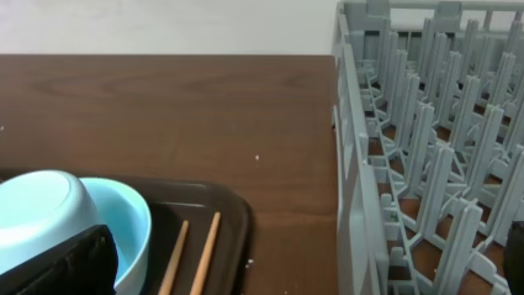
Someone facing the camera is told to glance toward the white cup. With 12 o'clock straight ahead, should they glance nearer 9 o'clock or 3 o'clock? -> 3 o'clock.
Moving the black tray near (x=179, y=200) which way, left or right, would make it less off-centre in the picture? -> Right.
